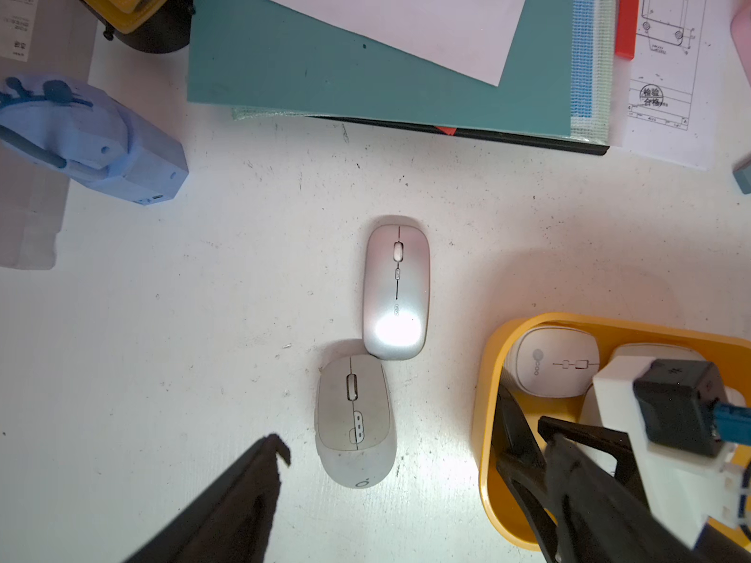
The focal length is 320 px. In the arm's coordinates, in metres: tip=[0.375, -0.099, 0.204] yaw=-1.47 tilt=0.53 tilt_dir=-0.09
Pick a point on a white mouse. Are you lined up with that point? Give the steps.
White mouse: at (355, 420)
Where the gripper would land: (389, 352)
Offset right in the image ≈ -0.027 m
Offset up in the image ≈ -0.047 m
Image right, in the arm's axes = (cos(yaw), sin(yaw)) = (cos(-1.47), sin(-1.47)) = (0.101, -0.995)
Image up, in the arm's axes = (-sin(yaw), cos(yaw)) = (0.995, 0.101)
Move = offset right * image right + offset up * image up = -0.027 * (0.101, -0.995) + (-0.047) * (0.995, 0.101) = (-0.049, 0.022) m
Target = tip + move = (0.375, -0.099) + (-0.049, 0.022) = (0.326, -0.077) m
Distance to move = sqrt((-0.049)^2 + 0.022^2) = 0.054 m
Lined up (within 0.02 m)? 0.054 >= 0.02, so no
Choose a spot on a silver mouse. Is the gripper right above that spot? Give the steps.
Silver mouse: at (397, 272)
Where the gripper would land: (389, 352)
Offset right in the image ≈ 0.005 m
Offset up in the image ≈ 0.063 m
Image right, in the arm's axes = (cos(yaw), sin(yaw)) = (cos(-1.47), sin(-1.47)) = (0.101, -0.995)
Image up, in the arm's axes = (-sin(yaw), cos(yaw)) = (0.995, 0.101)
Move = offset right * image right + offset up * image up = 0.005 * (0.101, -0.995) + 0.063 * (0.995, 0.101) = (0.063, 0.001) m
Target = tip + move = (0.375, -0.099) + (0.063, 0.001) = (0.438, -0.098) m
Distance to move = sqrt(0.063^2 + 0.001^2) = 0.063 m
Lined up (within 0.02 m)? 0.063 >= 0.02, so no
